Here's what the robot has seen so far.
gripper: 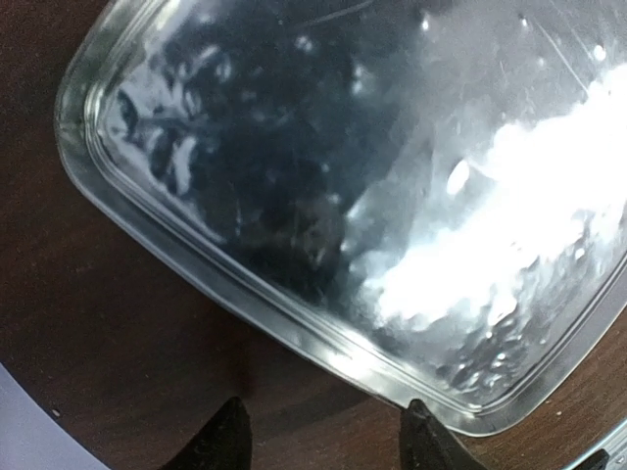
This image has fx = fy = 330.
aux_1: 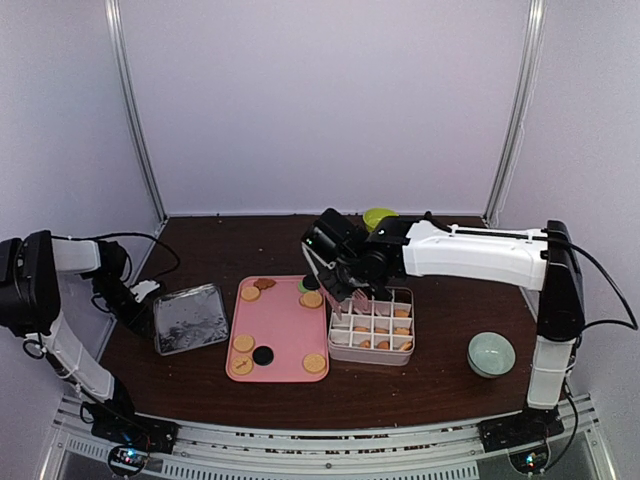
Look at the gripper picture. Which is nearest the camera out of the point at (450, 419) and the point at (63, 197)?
point at (63, 197)
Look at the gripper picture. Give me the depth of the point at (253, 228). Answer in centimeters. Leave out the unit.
8.0
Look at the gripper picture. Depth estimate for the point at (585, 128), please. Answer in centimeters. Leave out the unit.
8.2
